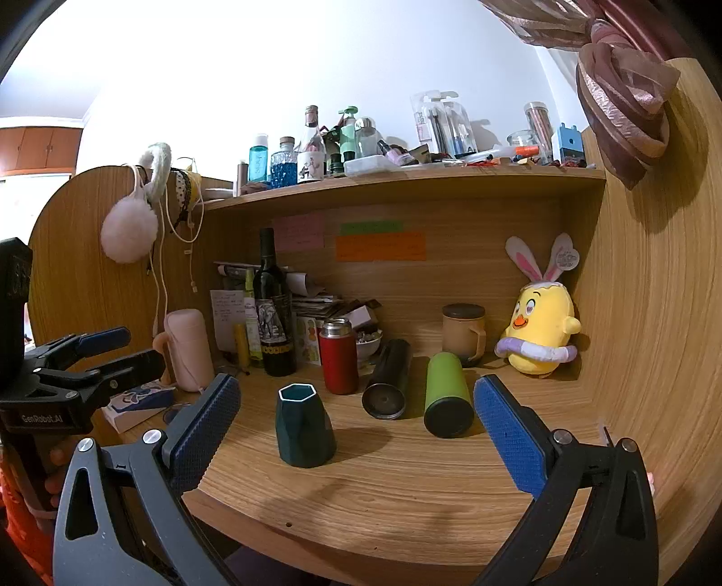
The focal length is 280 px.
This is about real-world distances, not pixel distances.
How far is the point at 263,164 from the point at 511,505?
0.730 meters

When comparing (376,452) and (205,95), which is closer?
(376,452)

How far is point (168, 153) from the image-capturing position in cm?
36.3

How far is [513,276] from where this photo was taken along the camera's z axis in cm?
53.9

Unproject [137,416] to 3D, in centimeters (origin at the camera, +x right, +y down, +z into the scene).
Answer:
(-36.3, 19.7, 32.2)

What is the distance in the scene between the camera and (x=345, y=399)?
0.448m

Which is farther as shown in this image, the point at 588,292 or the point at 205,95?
the point at 205,95

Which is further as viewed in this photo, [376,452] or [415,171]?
[415,171]

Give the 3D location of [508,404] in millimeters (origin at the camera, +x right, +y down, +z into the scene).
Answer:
(54, 37, 82)

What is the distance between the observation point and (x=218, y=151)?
28.64 inches

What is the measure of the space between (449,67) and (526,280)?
555 mm

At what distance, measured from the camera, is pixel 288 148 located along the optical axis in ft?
1.524

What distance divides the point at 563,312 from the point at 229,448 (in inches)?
22.29

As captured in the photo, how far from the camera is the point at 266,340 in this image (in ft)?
1.706

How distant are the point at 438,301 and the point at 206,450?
58.1 centimetres

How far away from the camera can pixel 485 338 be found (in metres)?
0.471

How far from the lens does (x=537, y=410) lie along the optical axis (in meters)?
0.337

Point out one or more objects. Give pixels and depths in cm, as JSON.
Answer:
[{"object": "red flask", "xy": [339, 356], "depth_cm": 44.6}, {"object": "dark green cup", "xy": [305, 426], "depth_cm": 28.1}]
